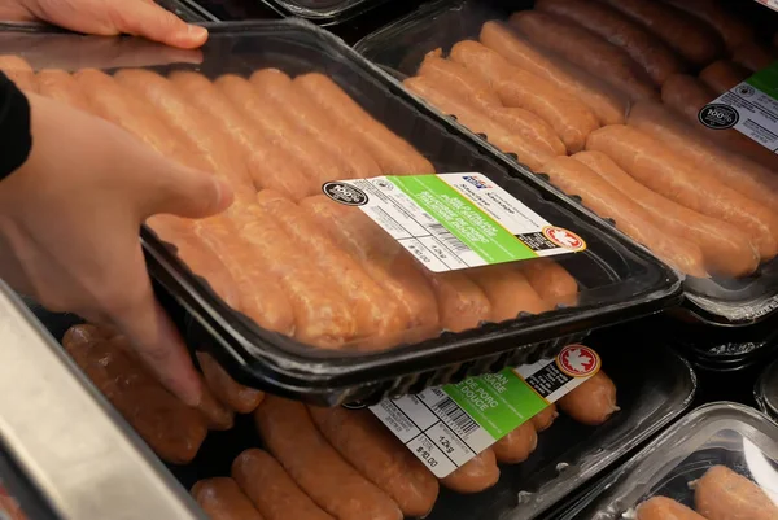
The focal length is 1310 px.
Q: Figure out the depth difference between the sausage seen at (682,221) and the closer product label seen at (454,218)
No need to be exact.
A: 11cm
Q: Give me the depth of the point at (519,279). No need to be exact.
A: 68cm
Q: Estimate the real-world distance between the sausage seen at (682,221) and the product label seen at (454,218). No need to be exact.
A: 18cm
